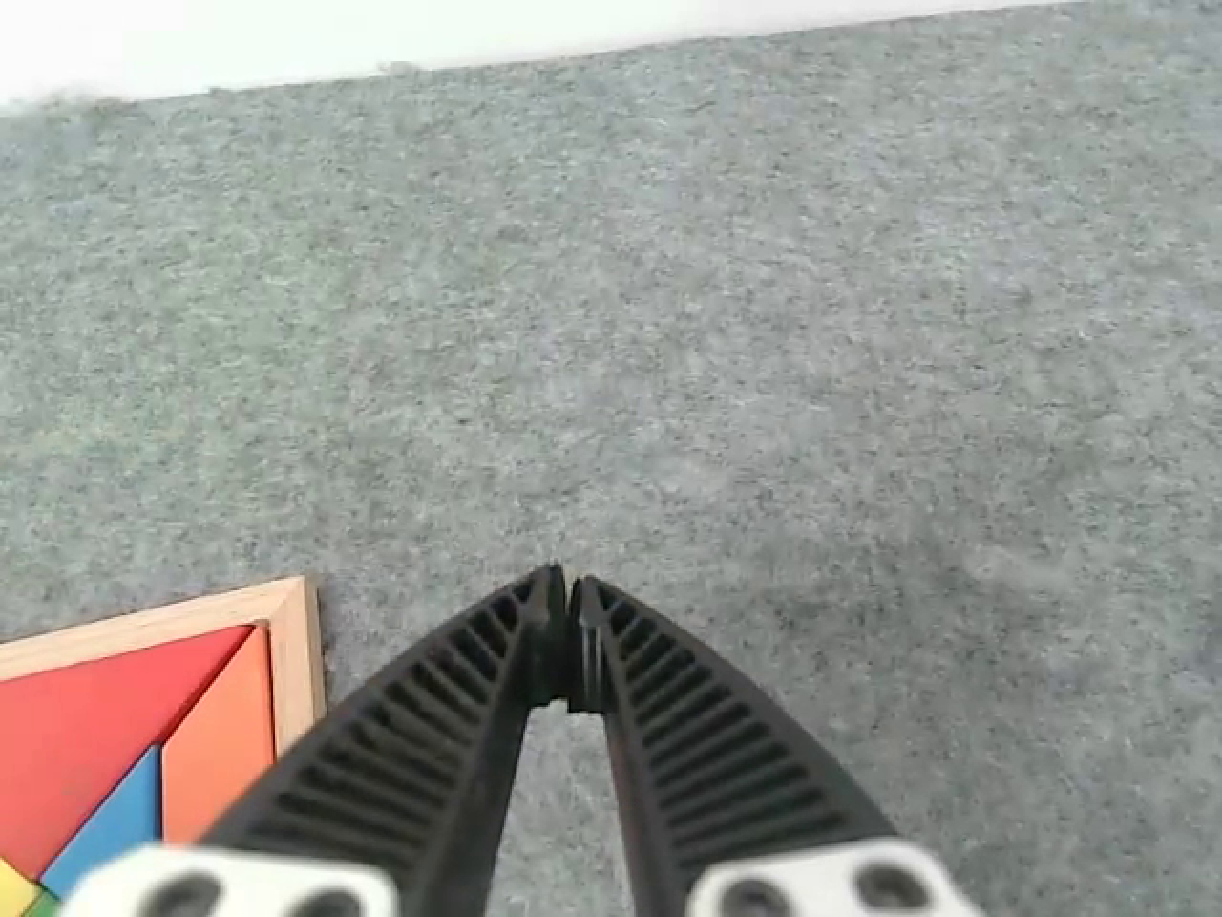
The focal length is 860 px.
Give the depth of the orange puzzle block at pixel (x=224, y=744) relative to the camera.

about 20.2 centimeters

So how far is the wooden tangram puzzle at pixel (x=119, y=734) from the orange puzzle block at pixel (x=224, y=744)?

about 2.6 centimeters

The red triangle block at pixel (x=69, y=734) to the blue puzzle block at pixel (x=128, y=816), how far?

about 2.7 centimeters

